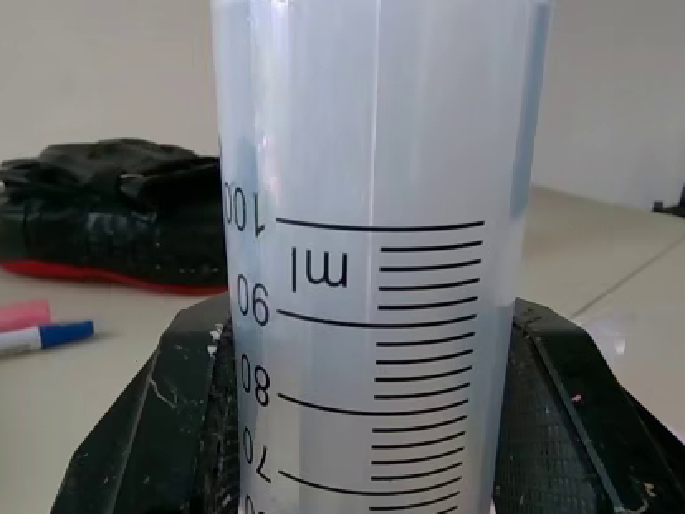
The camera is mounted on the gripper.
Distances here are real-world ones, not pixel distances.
Question: How much distance lies between the spot at pixel (124, 195) and the spot at pixel (323, 57), point to point?
Answer: 0.38 meters

Question: Of the spot at pixel (479, 93) and the spot at pixel (138, 199), which one is farther from the camera?
Answer: the spot at pixel (138, 199)

Question: Which is farther out, the spot at pixel (235, 372) or the spot at pixel (124, 195)?
Answer: the spot at pixel (124, 195)

